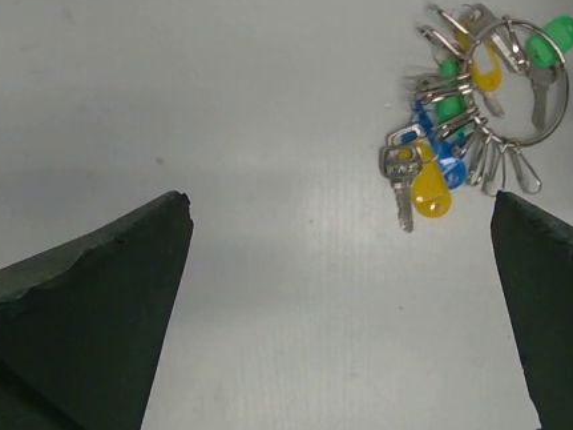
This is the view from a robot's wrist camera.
Question: Suppose this picture is shown in a mirrored, selfie-style preview. Does the yellow tag @ <431, 196> appear on the right or left side of the green key @ <561, 29>?
Answer: right

Question: If you subtract the horizontal image position of the green key @ <561, 29> from that of the yellow tag @ <431, 196>, measured from the left edge, is the result positive?
Answer: no

